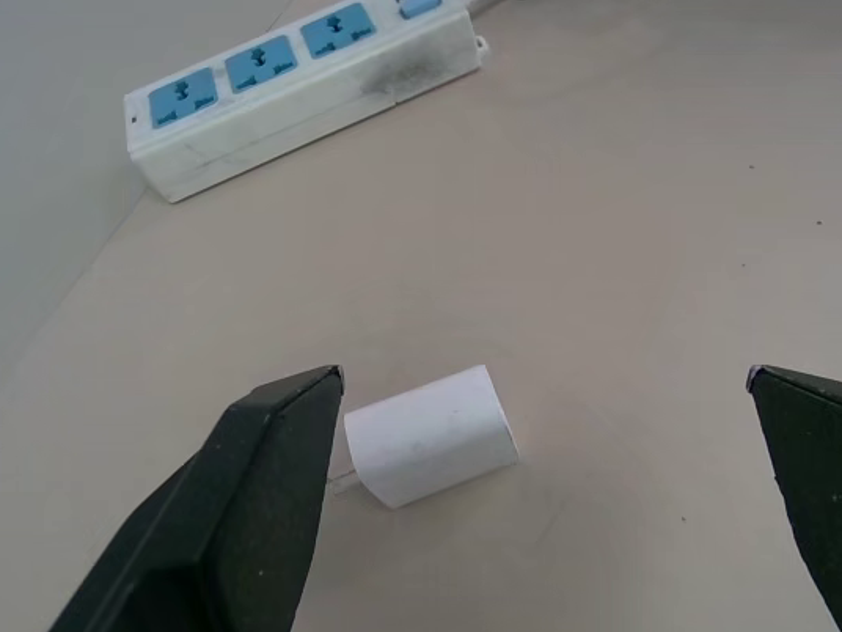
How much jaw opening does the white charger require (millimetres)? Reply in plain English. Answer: Edge to edge, the white charger spans 46mm.
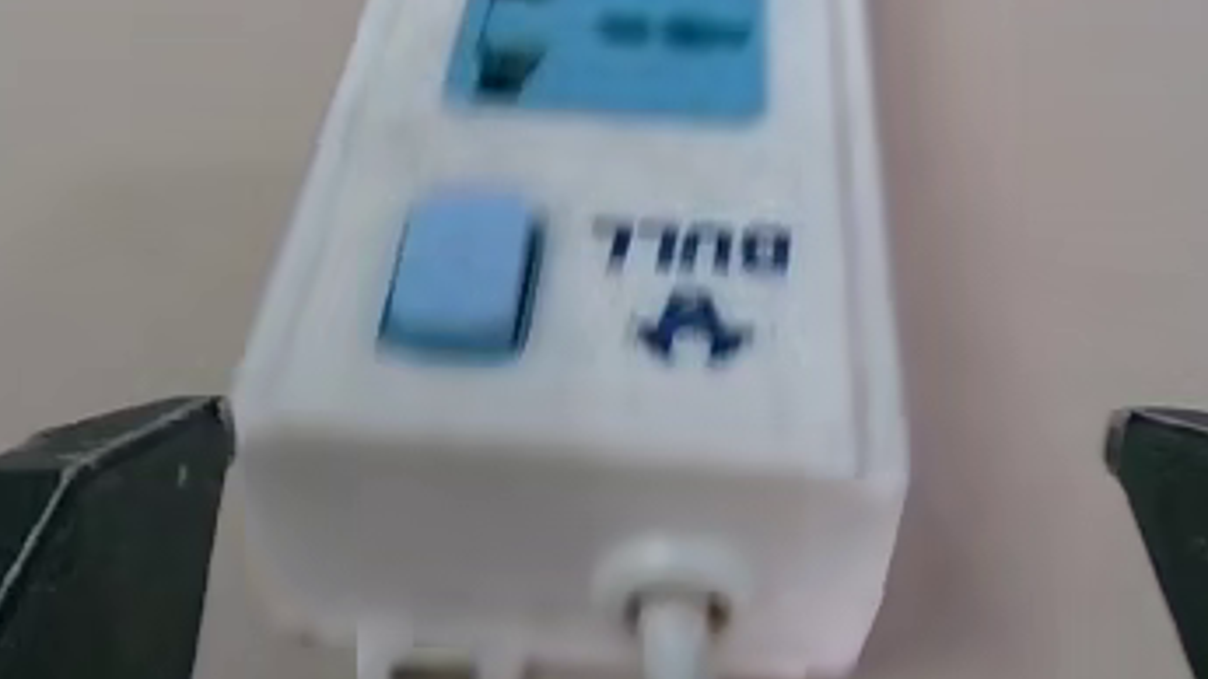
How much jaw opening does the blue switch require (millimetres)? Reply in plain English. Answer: Edge to edge, the blue switch spans 13mm.
